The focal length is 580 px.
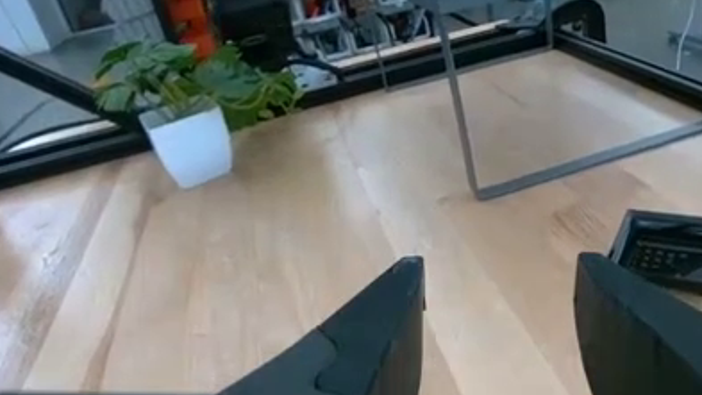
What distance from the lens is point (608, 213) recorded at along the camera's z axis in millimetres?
377

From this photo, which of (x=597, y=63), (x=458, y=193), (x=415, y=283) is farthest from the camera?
(x=597, y=63)

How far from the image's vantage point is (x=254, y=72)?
1.927ft

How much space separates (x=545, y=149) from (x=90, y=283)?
1.237 ft

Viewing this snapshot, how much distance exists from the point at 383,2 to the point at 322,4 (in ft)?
0.777

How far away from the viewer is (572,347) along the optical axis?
0.937ft

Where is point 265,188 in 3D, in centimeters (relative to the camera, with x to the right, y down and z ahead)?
(-7.6, -0.8, 54.7)

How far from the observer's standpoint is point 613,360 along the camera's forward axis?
0.081 metres

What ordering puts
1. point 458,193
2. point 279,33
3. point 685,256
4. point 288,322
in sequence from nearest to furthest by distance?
point 685,256 → point 288,322 → point 458,193 → point 279,33

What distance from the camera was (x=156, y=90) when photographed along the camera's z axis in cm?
54.7

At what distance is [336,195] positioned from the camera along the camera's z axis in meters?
0.502

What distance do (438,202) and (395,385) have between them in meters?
0.379

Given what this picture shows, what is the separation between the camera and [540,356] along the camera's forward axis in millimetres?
286

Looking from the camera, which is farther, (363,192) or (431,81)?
(431,81)

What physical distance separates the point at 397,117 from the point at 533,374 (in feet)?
1.304

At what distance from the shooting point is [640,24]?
3.260 meters

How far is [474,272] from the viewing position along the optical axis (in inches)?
14.15

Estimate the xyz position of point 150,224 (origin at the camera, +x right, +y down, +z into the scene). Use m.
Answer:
(-0.172, 0.023, 0.539)

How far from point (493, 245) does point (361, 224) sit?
11.2cm

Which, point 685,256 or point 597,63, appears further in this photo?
point 597,63

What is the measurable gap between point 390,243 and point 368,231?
27mm

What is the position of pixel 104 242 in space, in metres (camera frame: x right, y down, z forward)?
(-0.206, 0.038, 0.528)

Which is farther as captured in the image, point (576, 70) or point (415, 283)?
point (576, 70)
